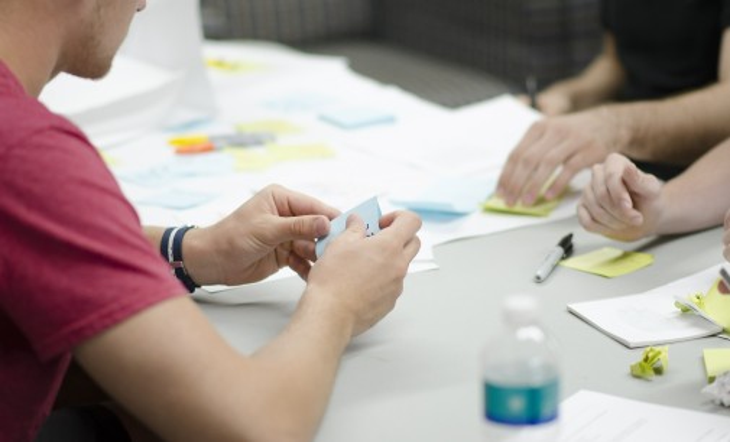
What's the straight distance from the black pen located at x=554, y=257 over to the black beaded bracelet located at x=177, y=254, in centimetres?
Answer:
40.6 centimetres
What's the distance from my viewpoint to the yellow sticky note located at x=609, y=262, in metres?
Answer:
1.720 metres
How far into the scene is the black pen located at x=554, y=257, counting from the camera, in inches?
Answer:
67.6 inches
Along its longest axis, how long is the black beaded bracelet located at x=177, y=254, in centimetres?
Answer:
7.1 centimetres
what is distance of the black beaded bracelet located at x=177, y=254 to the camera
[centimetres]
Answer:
168.7 centimetres
